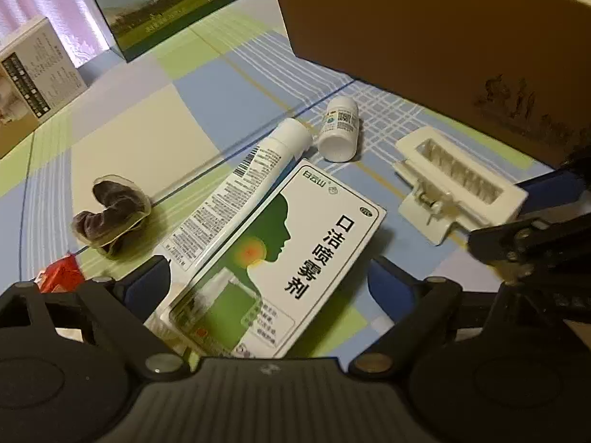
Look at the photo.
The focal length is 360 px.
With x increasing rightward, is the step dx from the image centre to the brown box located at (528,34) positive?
yes
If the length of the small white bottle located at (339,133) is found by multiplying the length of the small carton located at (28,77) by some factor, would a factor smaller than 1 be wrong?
no
